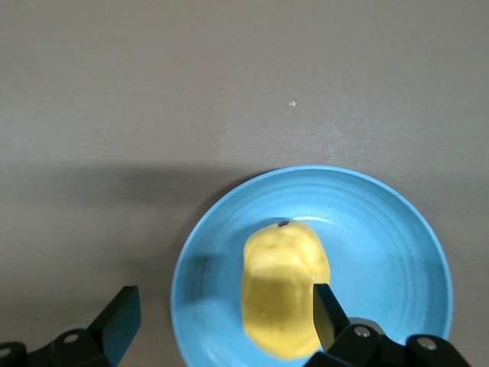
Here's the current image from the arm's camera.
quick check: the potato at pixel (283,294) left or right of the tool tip Right.
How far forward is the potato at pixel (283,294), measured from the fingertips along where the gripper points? Approx. 0.9 centimeters.
